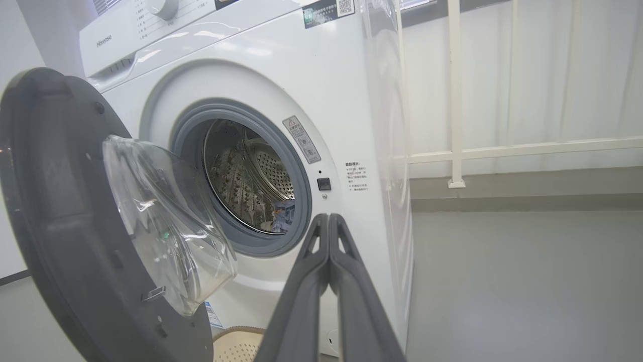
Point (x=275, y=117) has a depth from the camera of 15.7 inches.
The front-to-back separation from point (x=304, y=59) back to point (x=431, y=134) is 35.4 inches.
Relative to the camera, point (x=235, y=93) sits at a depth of 15.9 inches.
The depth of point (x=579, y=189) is 37.2 inches.
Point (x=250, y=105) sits 15.9 inches from the camera.
